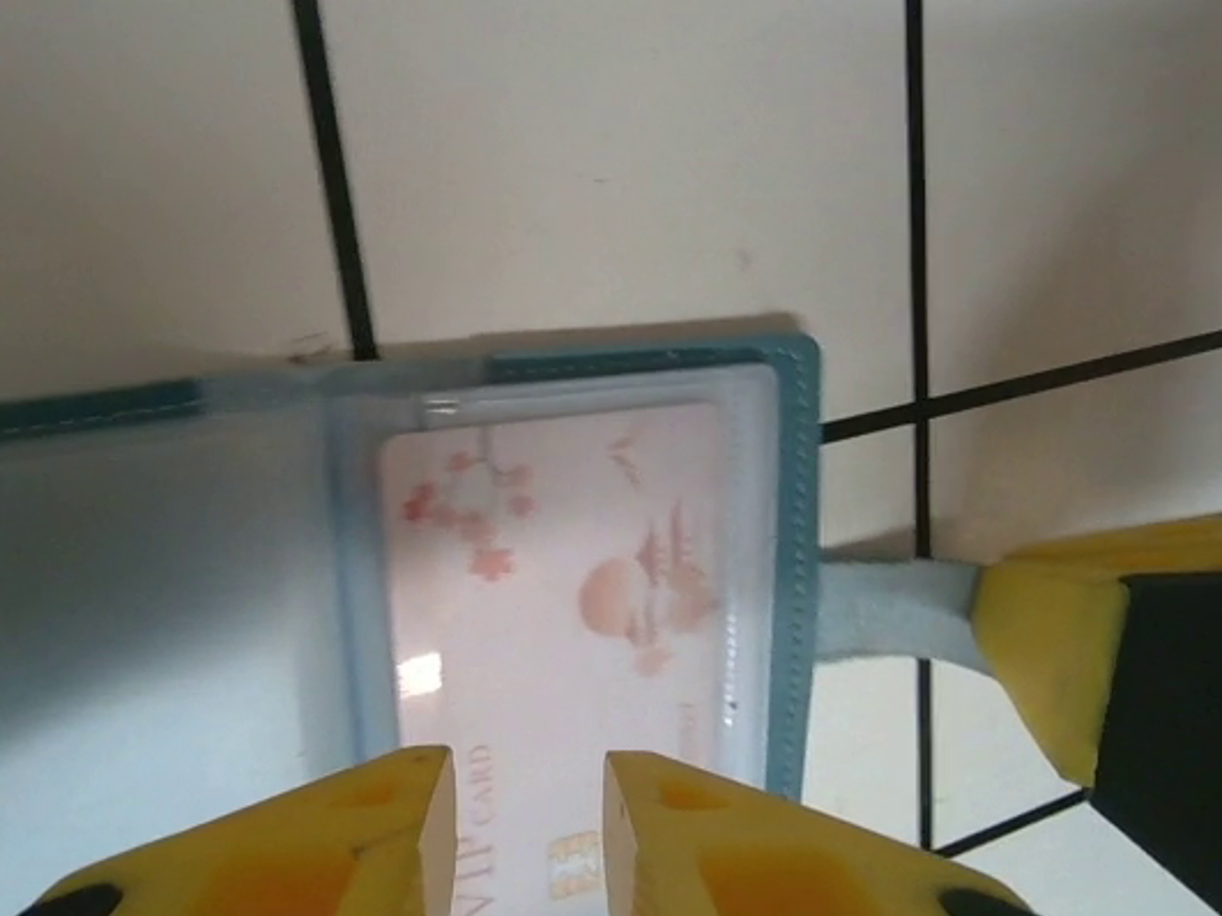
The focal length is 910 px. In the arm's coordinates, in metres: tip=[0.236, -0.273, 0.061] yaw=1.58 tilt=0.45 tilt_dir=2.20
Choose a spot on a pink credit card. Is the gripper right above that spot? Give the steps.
Pink credit card: pixel (553, 546)
Going straight down, the gripper lands at: (405, 617)
Gap right in the image ≈ 0.024 m
Gap up in the image ≈ 0.009 m
Image right, in the arm's axes = (cos(yaw), sin(yaw)) = (cos(1.58), sin(1.58)) = (-0.009, 1.000)
Image up, in the arm's axes = (-sin(yaw), cos(yaw)) = (-1.000, -0.009)
Move = gap right * image right + gap up * image up = 0.024 * (-0.009, 1.000) + 0.009 * (-1.000, -0.009) = (-0.009, 0.024) m
Target = tip + move = (0.236, -0.273) + (-0.009, 0.024) = (0.227, -0.249) m
Length of the move = sqrt((-0.009)^2 + 0.024^2) = 0.026 m
Lined up (within 0.02 m)? 0.026 >= 0.02, so no
